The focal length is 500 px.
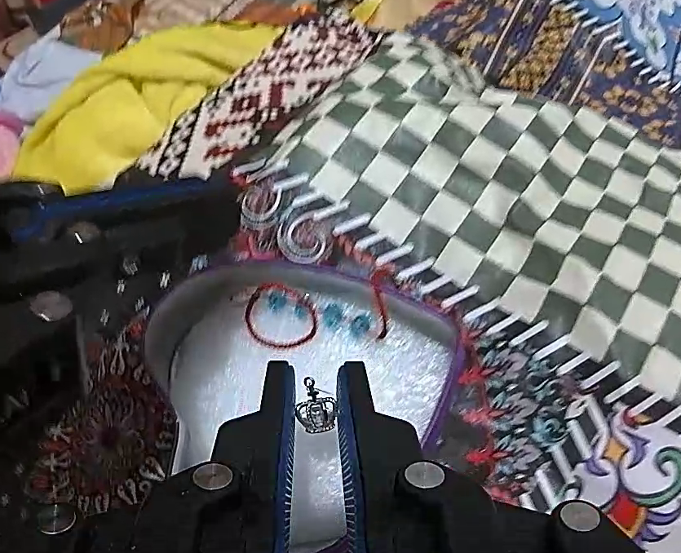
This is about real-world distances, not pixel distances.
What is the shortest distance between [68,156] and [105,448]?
227 mm

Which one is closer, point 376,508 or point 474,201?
point 376,508

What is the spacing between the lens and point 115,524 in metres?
0.068

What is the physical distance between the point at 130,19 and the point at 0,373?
2.187 ft

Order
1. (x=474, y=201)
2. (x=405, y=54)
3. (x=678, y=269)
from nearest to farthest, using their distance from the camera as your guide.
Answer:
(x=678, y=269) → (x=474, y=201) → (x=405, y=54)

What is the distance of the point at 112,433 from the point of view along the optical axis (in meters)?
0.176

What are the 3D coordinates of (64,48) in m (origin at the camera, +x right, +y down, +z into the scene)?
(-0.363, -0.302, 0.547)

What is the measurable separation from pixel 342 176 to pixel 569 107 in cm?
11.4

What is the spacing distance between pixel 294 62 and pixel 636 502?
0.272 metres

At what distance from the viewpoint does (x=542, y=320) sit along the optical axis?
169 millimetres

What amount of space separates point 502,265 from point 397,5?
1.048ft

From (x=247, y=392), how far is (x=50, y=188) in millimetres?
84

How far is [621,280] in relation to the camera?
0.531 ft

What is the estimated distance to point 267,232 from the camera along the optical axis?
195 millimetres

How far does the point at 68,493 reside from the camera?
6.53 inches

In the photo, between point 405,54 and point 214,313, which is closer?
point 214,313

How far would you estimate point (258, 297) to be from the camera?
170mm

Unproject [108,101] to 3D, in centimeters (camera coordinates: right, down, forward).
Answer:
(-16.5, -12.5, 31.8)

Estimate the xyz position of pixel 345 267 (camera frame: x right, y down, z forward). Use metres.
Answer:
(0.002, -0.003, 0.192)

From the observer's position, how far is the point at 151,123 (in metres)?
0.316

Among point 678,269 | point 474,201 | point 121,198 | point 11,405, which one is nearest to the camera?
point 11,405

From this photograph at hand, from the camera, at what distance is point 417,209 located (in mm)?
198

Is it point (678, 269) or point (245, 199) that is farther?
point (245, 199)
